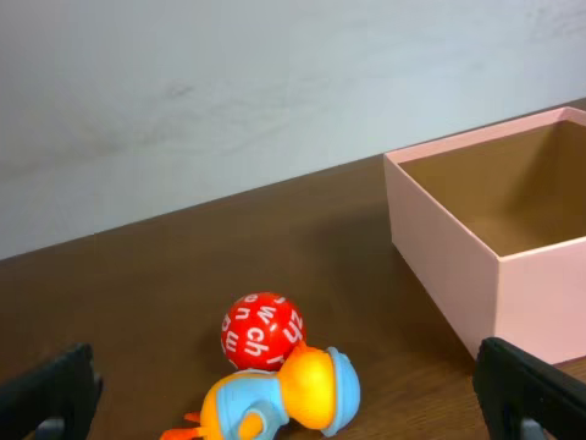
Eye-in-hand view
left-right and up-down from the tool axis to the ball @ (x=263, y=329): Left: 20 mm and down: 125 mm
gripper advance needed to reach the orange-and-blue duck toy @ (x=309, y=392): 103 mm
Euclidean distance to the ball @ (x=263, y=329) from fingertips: 199 mm
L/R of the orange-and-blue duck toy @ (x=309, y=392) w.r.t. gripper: Right
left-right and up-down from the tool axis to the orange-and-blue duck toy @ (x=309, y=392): Right: 12 mm and down: 131 mm
